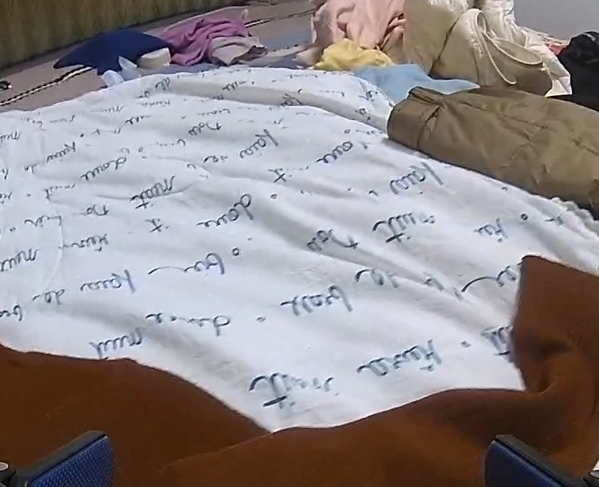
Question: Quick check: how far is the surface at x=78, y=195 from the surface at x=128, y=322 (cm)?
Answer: 20.6 cm

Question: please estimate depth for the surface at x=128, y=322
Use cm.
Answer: 31.3 cm

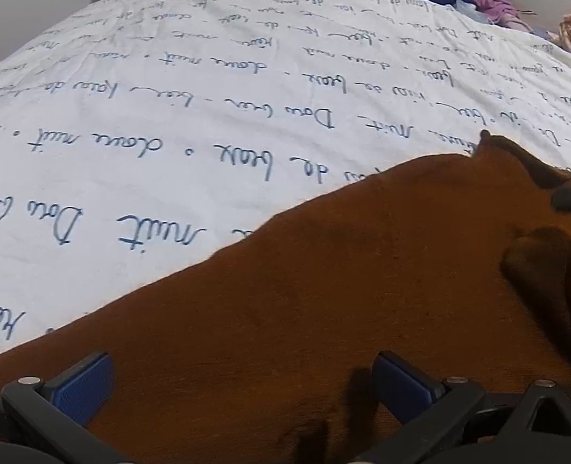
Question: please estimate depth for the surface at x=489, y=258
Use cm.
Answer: 21.1 cm

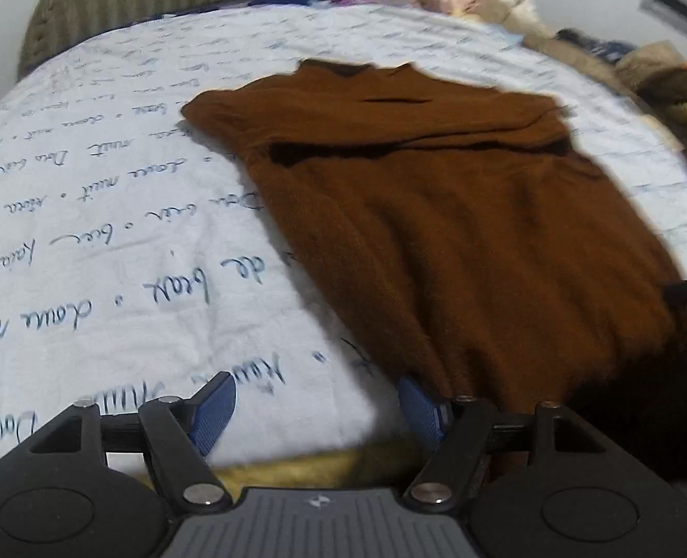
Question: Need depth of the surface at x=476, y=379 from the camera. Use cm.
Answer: 16.7 cm

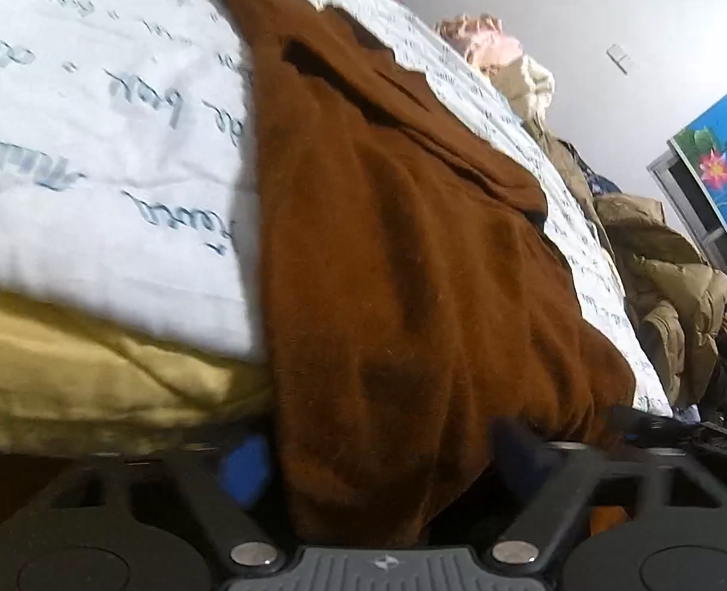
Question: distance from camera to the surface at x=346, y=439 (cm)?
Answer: 14.5 cm

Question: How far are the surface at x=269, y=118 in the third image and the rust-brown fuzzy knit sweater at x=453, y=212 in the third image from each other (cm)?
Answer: 17.1 cm

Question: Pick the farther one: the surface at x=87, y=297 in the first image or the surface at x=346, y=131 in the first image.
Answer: the surface at x=346, y=131 in the first image

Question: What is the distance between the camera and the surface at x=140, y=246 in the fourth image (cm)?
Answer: 12.0 cm

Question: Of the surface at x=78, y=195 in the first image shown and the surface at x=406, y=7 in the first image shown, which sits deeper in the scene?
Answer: the surface at x=406, y=7 in the first image shown

